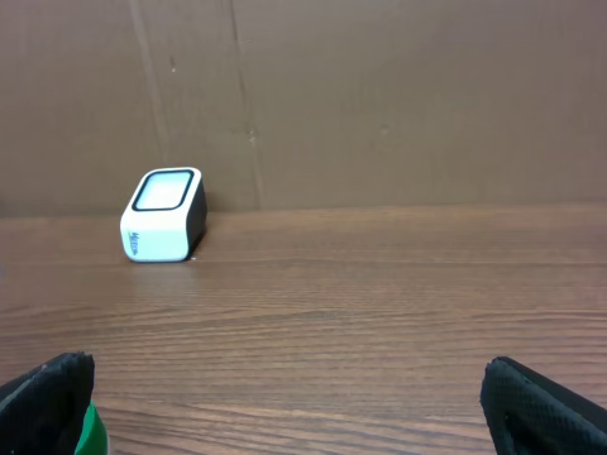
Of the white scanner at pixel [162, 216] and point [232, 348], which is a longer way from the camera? white scanner at pixel [162, 216]
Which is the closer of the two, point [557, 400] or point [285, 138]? point [557, 400]
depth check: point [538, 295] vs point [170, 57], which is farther point [170, 57]
